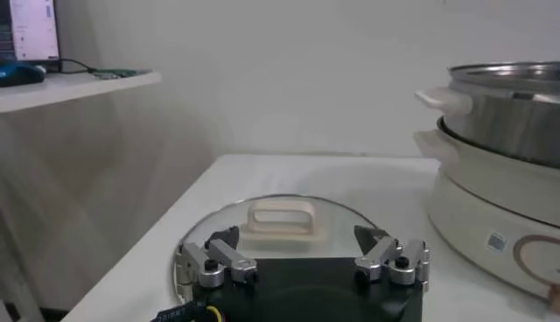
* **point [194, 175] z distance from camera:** 0.80 m
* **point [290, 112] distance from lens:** 0.69 m
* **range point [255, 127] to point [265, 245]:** 0.39 m
